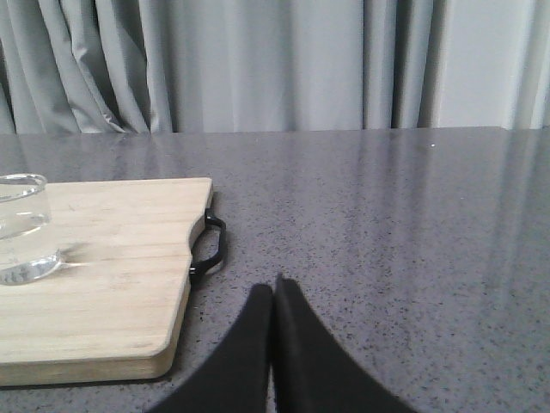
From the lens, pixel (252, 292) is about 11 cm away.
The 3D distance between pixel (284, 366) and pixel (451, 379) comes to 17 cm.
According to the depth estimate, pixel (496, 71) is 71 cm from the camera.
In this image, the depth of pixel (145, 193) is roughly 43 cm.
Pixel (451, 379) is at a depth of 22 cm.
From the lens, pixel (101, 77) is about 73 cm away.
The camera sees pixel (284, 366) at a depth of 9 cm.
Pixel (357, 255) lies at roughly 33 cm from the camera.
